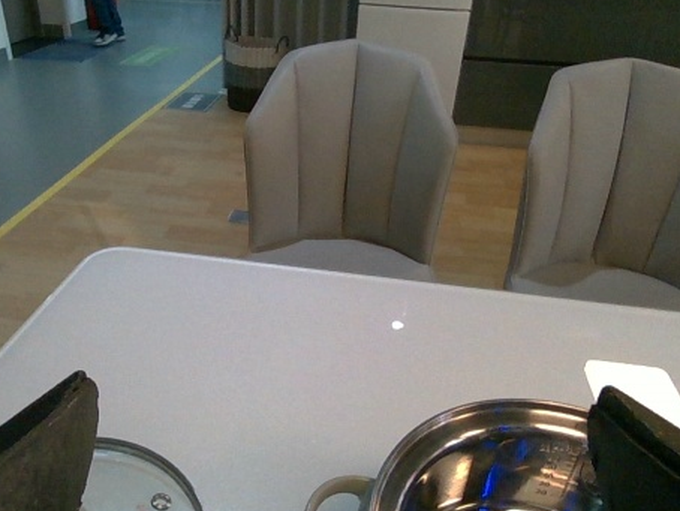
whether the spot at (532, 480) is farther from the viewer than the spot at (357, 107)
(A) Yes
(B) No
B
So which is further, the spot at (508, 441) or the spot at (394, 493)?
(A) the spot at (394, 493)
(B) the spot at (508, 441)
B
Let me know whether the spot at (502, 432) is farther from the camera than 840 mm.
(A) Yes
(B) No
B
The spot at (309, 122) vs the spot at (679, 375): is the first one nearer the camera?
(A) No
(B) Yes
A
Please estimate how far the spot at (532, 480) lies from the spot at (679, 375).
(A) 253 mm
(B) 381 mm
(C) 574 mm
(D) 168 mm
B
